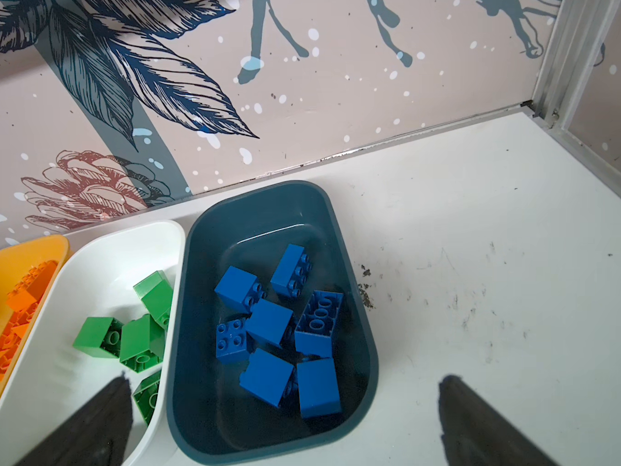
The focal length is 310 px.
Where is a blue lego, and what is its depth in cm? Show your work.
Pixel: (316, 326)
Endpoints: (299, 319), (335, 326)
Size in pixels = sqrt((335 - 299)^2 + (326 - 319)^2) = 37 px
Actual size: about 3.2 cm
Depth = focal length * actual size / size in pixels = 310 * 3.2 / 37 = 26.8 cm
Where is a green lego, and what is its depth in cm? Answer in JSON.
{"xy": [99, 334], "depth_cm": 33.2}
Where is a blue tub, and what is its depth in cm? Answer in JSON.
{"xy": [227, 428], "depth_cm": 27.0}
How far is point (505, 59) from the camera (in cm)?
42.4
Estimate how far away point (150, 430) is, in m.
0.23
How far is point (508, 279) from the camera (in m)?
0.29
